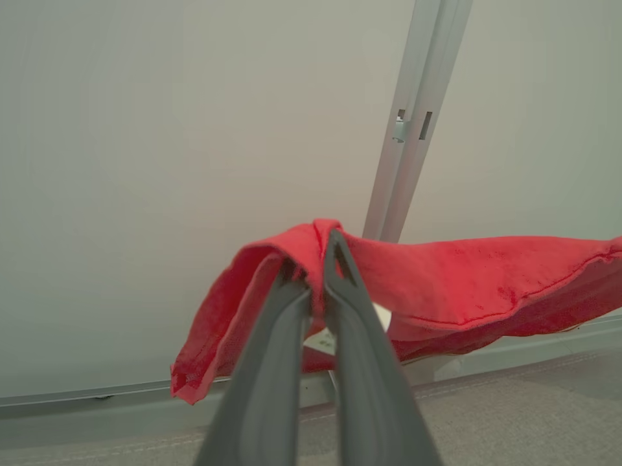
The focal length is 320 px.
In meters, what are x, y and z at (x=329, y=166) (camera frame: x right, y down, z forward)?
(0.021, -0.073, 0.346)

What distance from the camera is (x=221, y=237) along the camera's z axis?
33.9 centimetres

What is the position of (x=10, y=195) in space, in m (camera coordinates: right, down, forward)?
(-0.238, -0.030, 0.238)

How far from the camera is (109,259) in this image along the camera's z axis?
0.302m

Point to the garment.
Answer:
[475, 277]

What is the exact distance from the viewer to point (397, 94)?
0.328 metres

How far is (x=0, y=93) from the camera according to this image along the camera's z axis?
201 mm

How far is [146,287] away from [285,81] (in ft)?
0.827

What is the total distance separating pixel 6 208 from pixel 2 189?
17mm

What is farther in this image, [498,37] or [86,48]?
[498,37]

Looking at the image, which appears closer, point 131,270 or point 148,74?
point 148,74

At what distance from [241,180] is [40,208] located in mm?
169

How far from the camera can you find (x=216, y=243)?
1.116 feet

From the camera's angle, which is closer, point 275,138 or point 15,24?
point 15,24

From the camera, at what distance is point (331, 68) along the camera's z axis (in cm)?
28.3

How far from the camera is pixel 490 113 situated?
38.8 cm

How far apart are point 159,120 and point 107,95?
3.9 cm

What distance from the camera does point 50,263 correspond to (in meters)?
0.281

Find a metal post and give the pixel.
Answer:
[411,129]
